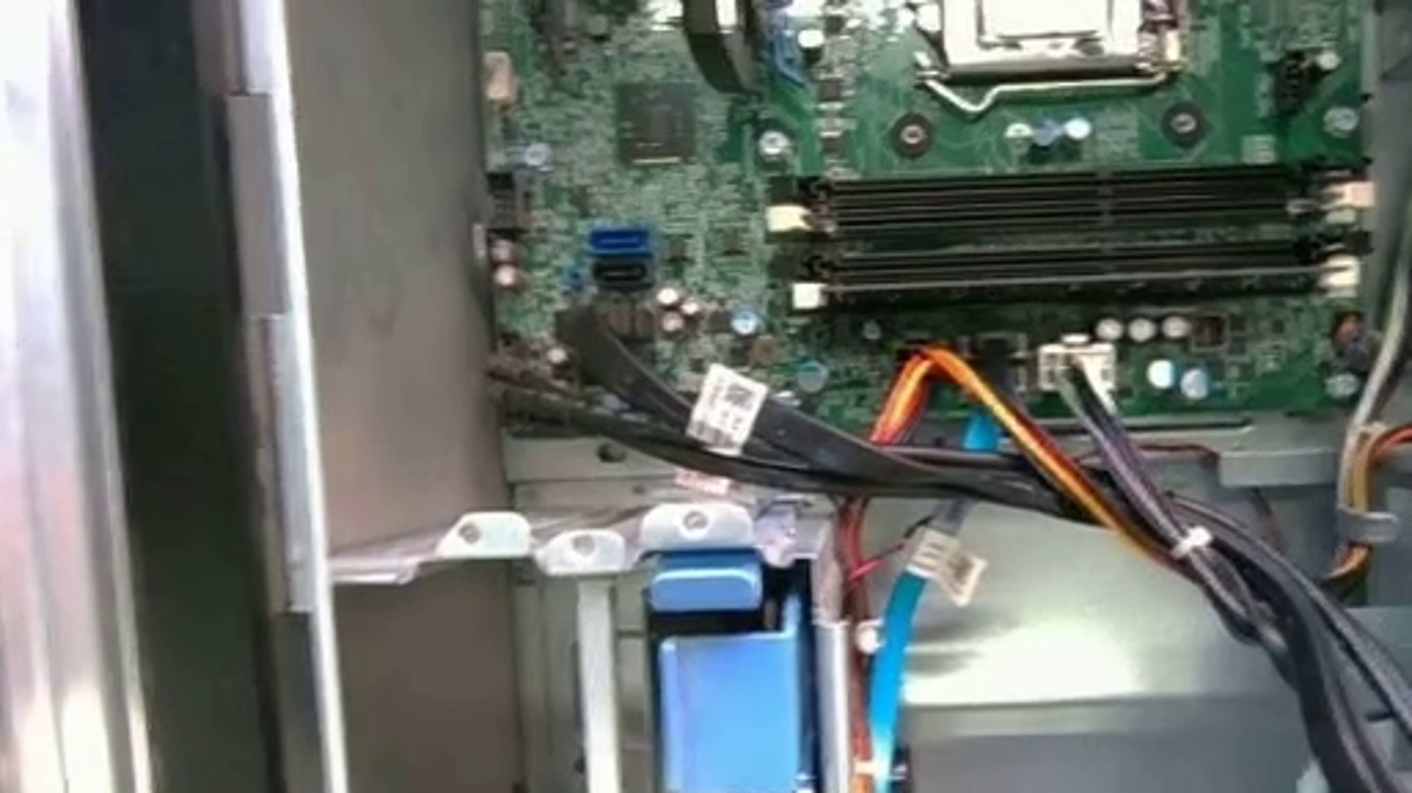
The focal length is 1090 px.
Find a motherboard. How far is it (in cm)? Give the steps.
Pixel: (829, 114)
Endpoints: (488, 140), (1363, 140)
Span in the image = 1363 − 488 = 875 px
True span ≈ 24.3 cm
Depth = focal length × true span ÷ span in the image = 1090 × 24.3 ÷ 875 = 30.3 cm
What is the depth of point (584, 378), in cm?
30.4
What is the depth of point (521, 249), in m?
0.305
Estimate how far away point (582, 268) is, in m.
0.306
